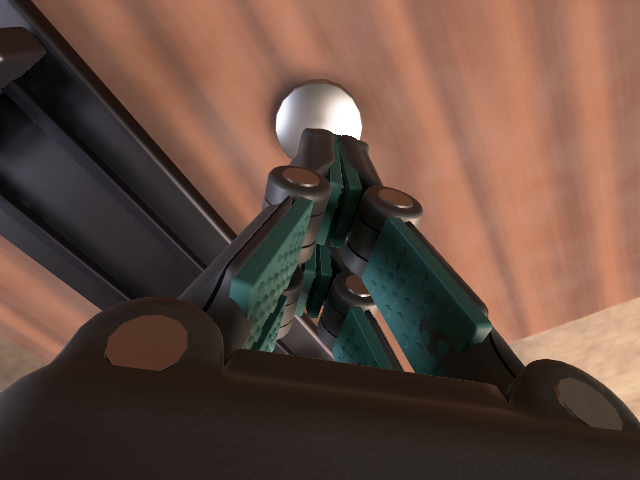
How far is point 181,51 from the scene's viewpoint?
0.202 metres

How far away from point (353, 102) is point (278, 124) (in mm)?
48

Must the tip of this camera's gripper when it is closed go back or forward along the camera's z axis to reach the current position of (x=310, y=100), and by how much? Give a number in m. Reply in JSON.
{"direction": "forward", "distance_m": 0.079}

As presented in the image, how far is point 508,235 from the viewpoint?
28.0 centimetres

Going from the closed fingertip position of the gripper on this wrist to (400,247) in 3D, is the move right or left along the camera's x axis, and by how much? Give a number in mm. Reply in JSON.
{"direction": "right", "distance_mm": 17}

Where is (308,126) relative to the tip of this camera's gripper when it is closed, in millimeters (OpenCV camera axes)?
(-7, -60, 86)

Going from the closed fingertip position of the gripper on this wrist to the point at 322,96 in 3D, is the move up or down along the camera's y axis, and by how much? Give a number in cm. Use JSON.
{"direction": "up", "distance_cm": 7.5}

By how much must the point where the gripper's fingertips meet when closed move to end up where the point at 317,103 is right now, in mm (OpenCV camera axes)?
(-2, -71, 79)

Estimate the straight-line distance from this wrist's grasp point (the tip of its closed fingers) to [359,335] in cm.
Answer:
5.3

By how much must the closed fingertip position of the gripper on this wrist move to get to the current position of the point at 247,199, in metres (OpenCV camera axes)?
(-0.054, -0.019, 0.127)

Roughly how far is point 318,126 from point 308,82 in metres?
0.025

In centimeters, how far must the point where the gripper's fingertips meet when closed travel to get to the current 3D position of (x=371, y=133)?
12.4

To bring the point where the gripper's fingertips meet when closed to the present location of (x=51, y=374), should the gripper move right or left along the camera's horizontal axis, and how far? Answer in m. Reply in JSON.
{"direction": "left", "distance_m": 0.025}

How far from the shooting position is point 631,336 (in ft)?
4.772

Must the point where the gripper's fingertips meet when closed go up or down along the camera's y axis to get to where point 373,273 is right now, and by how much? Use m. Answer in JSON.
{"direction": "down", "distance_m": 0.019}

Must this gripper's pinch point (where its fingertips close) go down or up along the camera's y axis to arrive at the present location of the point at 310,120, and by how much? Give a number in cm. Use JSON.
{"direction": "up", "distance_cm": 6.3}

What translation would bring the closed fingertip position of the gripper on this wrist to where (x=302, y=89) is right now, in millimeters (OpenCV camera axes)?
(-11, -79, 78)

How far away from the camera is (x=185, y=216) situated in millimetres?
245

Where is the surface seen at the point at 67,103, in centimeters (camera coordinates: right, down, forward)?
(-14.7, -7.9, 20.2)

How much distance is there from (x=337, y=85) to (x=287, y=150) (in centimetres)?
5.0
